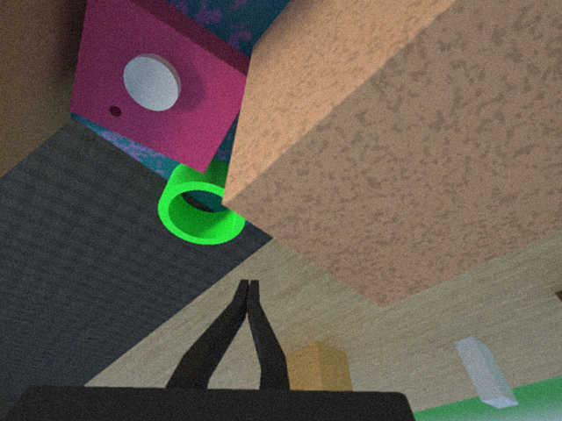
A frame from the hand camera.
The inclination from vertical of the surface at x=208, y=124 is 90 degrees.
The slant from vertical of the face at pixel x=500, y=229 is 90 degrees.
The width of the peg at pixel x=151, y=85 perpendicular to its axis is 0.039 m.
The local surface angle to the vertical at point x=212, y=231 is 0 degrees.
